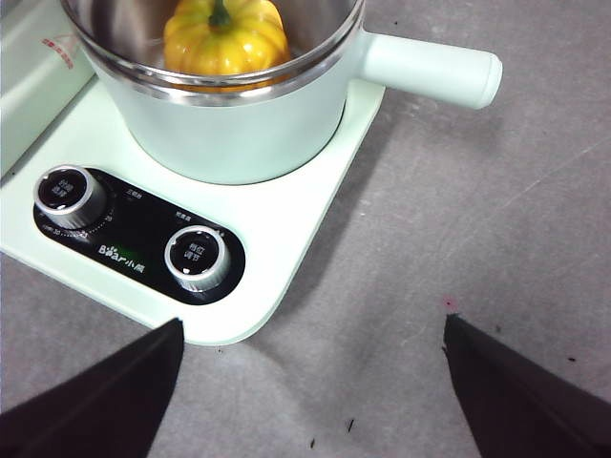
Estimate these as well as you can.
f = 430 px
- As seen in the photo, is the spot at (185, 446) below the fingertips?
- Yes.
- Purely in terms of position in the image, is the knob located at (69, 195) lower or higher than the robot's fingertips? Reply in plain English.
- The knob located at (69, 195) is higher in the image.
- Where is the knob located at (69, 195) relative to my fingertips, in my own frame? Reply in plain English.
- The fingertips need to go 14.0 centimetres left, 0.0 centimetres up and 13.3 centimetres forward.
